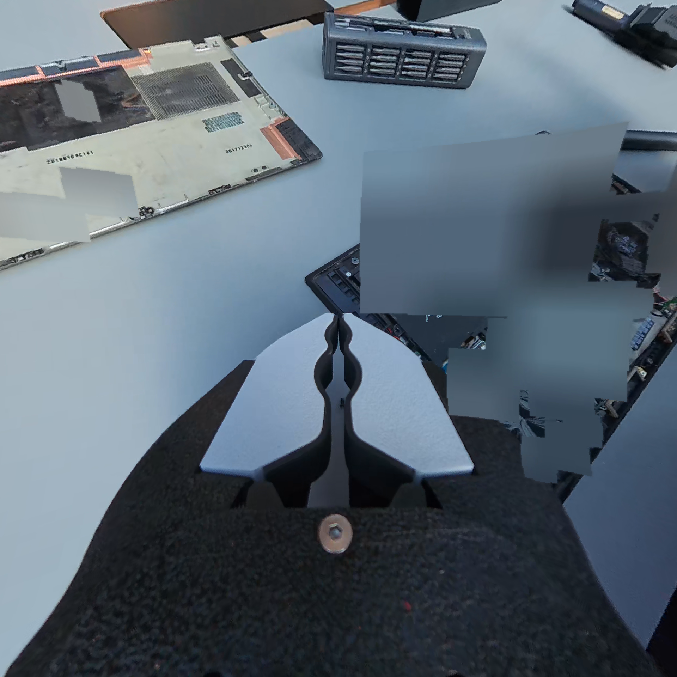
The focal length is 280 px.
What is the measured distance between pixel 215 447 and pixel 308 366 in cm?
3.6

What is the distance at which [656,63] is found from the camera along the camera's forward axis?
1.338ft

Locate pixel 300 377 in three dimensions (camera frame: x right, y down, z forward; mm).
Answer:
(-12, 12, 88)

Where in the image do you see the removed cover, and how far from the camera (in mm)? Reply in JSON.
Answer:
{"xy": [165, 147], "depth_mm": 247}

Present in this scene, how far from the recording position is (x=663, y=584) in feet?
0.553

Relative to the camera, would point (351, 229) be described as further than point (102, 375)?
Yes

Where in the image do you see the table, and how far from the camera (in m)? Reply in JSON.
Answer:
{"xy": [183, 310], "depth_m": 0.197}

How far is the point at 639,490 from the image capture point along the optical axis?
0.187 m

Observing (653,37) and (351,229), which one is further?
(653,37)

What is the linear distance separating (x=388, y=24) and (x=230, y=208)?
0.262 metres

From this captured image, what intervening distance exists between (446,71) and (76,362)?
17.27 inches

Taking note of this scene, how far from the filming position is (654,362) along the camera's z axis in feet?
0.698

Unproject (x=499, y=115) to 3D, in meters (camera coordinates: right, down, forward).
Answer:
(0.183, -0.253, 0.322)

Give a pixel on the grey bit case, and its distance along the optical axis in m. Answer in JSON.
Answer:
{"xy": [402, 55], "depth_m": 0.296}

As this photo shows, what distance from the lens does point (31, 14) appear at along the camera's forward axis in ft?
0.957

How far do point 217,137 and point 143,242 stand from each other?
0.126m

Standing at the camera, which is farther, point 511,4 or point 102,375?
point 511,4

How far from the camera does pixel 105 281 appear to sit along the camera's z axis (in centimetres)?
19.8

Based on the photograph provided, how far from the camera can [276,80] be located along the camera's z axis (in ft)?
0.983

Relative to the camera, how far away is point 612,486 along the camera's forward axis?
0.611ft
